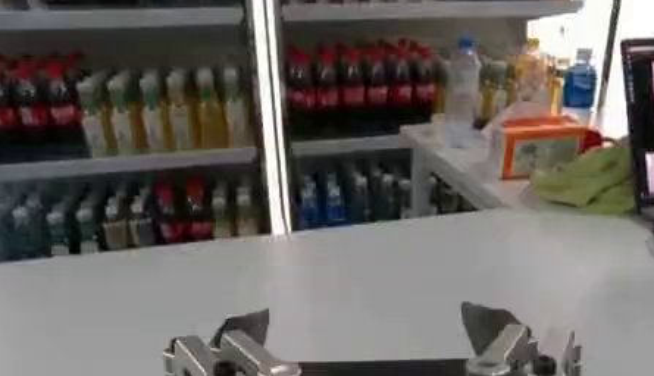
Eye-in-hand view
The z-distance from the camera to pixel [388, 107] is 1.41 m.
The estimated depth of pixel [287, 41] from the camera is 1.58 m.
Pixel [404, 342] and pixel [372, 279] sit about 0.11 m from each other.
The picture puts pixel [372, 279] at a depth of 0.53 m.
